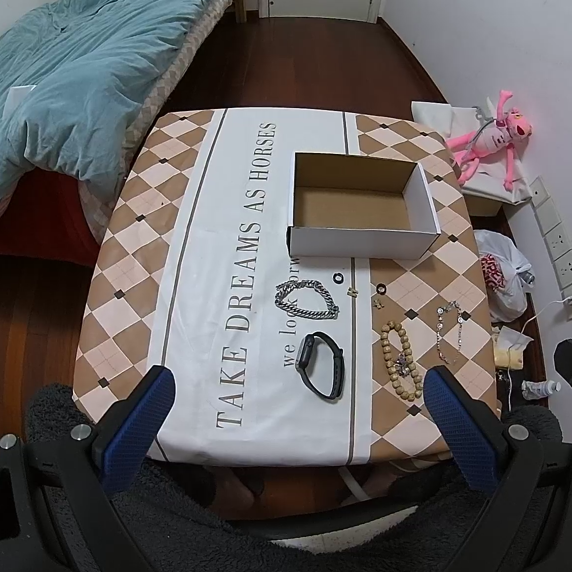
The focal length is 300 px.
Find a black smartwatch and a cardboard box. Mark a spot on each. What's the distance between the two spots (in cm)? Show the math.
Black smartwatch: pixel (304, 355), depth: about 32.7 cm
Cardboard box: pixel (351, 206), depth: about 42.0 cm
Gap in the image plane: about 20.0 cm
Depth gap = 42.0 - 32.7 = 9.3 cm
Straight-line distance = sqrt(gap in the image plane^2 + depth gap^2) = sqrt(20.0^2 + 9.3^2) = 22.1 cm
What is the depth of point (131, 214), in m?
0.406
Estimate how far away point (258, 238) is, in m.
0.396
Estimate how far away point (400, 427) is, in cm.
30.7
